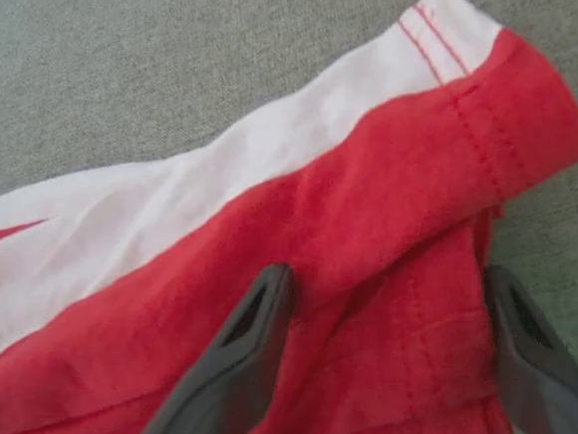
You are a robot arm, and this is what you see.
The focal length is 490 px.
Estimate the distance from the camera to the surface at 535,277. In inches, please.
I'd say 4 inches.
Estimate the distance from the camera to the surface at 48,3. In inches, please.
I'd say 11 inches.
Estimate the distance from the camera to the surface at 561,48. In inches, please.
I'd say 5 inches.
